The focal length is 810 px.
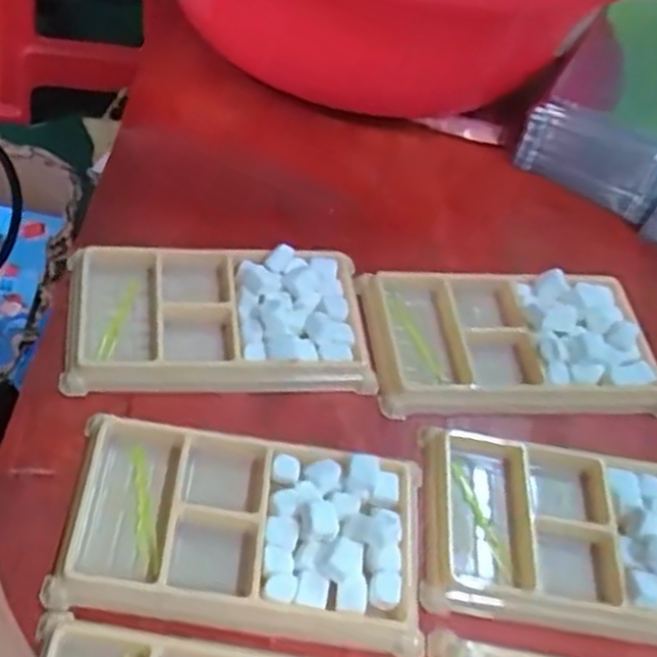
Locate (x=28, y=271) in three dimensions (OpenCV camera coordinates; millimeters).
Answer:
(-337, -64, 876)

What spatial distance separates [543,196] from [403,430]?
17.8cm

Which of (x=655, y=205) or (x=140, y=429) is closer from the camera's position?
(x=140, y=429)

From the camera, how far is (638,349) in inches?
15.27

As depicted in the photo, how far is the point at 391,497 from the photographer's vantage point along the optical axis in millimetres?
327

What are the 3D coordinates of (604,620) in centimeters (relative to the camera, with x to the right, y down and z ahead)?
(10.2, 10.9, 31.2)

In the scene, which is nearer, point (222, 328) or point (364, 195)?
point (222, 328)

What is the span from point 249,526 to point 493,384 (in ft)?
0.422

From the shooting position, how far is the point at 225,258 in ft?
1.267

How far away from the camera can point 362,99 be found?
441mm

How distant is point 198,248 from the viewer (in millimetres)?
385

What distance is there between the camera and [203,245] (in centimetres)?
38.8

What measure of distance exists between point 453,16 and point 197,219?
0.151m

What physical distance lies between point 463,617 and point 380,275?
0.162m

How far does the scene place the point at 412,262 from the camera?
1.314 feet

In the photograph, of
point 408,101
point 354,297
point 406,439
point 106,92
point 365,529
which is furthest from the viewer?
point 106,92

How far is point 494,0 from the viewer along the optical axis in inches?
13.82

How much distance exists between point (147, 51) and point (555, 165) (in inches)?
40.22

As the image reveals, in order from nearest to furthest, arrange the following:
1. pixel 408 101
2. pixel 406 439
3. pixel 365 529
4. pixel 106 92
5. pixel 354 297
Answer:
pixel 365 529 → pixel 406 439 → pixel 354 297 → pixel 408 101 → pixel 106 92

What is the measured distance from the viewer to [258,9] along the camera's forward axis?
15.83 inches

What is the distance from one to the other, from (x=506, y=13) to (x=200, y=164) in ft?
0.562

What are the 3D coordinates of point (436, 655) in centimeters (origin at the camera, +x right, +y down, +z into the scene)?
(3.9, 11.9, 29.8)

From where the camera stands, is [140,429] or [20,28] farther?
[20,28]
